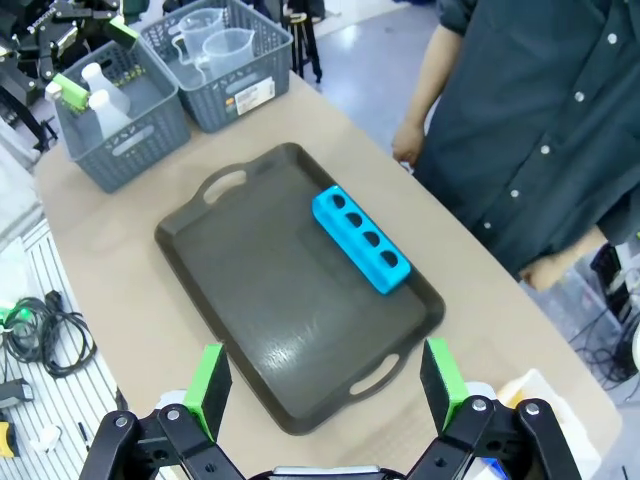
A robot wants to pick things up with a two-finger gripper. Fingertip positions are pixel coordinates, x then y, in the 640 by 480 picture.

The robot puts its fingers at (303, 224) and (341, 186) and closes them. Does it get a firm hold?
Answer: No

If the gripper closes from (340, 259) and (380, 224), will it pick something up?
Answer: Yes

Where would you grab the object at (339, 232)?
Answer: [[337, 253], [376, 222]]

